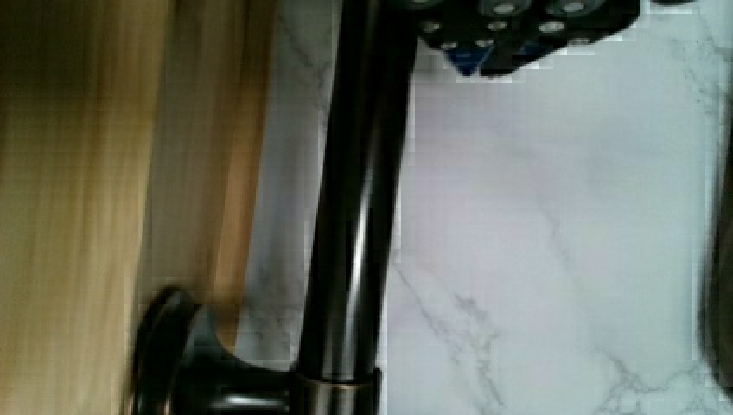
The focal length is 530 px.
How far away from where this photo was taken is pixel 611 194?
0.750 ft

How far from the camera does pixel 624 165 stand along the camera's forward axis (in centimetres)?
22.9

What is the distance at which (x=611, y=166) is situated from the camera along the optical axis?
0.229 metres

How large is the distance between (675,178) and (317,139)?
155 mm

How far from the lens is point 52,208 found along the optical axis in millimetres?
92

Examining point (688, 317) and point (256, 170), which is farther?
point (688, 317)

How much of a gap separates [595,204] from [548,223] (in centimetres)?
2.2

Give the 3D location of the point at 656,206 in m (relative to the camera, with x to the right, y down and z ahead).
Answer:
(0.121, 0.002, 0.231)

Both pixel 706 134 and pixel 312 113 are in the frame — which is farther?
pixel 706 134

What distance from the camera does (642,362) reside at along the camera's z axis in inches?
8.99

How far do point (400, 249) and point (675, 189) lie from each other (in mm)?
123

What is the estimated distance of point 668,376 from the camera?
0.229 meters

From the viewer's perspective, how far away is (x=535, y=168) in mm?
225

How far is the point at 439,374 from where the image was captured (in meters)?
0.219

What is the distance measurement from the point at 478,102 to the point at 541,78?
3.0cm

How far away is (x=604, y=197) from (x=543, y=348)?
0.069 metres

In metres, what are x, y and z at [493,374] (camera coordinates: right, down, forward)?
(0.049, 0.071, 0.221)

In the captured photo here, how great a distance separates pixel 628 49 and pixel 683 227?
81mm

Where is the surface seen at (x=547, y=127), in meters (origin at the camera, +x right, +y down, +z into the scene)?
(0.073, -0.032, 0.226)

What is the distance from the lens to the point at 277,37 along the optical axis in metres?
0.208

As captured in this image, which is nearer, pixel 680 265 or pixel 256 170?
pixel 256 170
